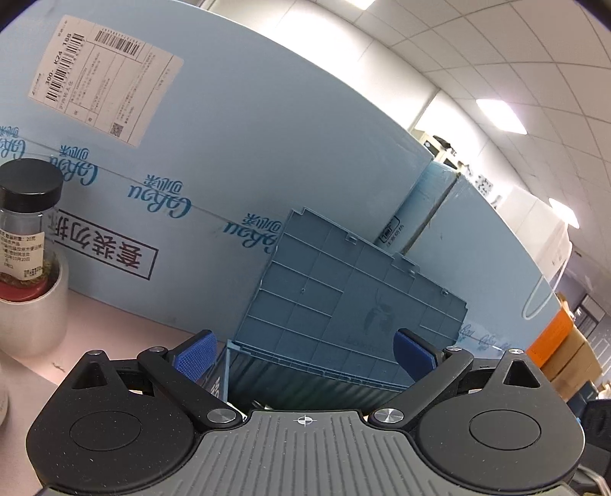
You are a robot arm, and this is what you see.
Any idea how far the point at column 227, row 128 is from the pink table @ column 115, row 328?

Somewhere around 20.8 cm.

Estimate the distance between the camera and the pink table @ column 115, row 328.

Roughly 22.5 cm.

Which is closer: the point at column 111, row 107, the point at column 120, row 219?

The point at column 111, row 107 is closer to the camera.

How far does the point at column 227, row 128 lie from the point of view of this shot?

I'd estimate 18.0 cm.

Which is further into the scene, the point at column 168, row 187 or the point at column 406, row 195?

The point at column 406, row 195, I'd say.

does the point at column 397, row 192 sit closer to the lens than the point at column 364, row 125 does
(yes/no)

no

